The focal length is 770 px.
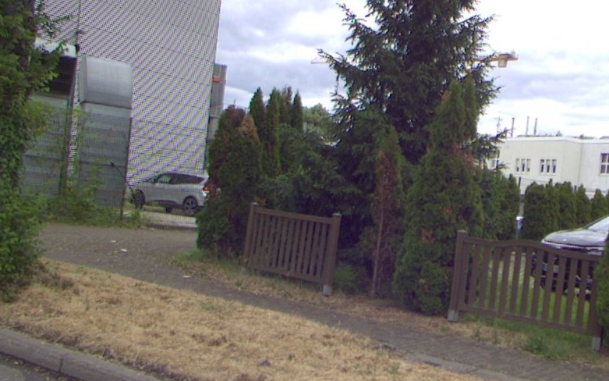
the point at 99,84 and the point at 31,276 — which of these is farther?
the point at 99,84

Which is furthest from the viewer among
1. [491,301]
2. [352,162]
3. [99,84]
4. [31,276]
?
[99,84]

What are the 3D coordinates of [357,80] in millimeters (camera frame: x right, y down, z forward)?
(911, -1737, 12797)

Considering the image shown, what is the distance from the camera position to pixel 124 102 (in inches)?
846

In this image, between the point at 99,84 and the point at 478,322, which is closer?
the point at 478,322

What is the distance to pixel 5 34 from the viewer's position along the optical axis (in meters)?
8.19

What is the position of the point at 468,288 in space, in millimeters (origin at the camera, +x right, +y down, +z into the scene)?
(2126, 1220, 9740)

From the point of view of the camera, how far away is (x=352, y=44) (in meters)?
12.9

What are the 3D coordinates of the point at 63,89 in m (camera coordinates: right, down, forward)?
(-6.00, -2.44, 20.83)

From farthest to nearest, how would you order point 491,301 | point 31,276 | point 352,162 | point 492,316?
point 352,162
point 491,301
point 492,316
point 31,276

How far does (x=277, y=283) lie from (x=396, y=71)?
379cm

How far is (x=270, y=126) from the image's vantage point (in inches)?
638

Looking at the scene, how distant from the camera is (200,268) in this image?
42.5 feet

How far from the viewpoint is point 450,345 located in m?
8.40

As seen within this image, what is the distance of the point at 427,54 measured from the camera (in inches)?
514

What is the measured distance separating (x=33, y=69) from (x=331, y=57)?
593cm

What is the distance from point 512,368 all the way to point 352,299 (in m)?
3.69

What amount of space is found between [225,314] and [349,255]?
4067 mm

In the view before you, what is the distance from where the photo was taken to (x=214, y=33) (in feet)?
122

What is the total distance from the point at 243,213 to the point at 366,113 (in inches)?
114

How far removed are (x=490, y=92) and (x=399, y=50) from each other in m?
1.71

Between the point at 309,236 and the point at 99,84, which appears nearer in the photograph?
the point at 309,236

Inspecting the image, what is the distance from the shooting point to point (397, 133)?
35.4ft
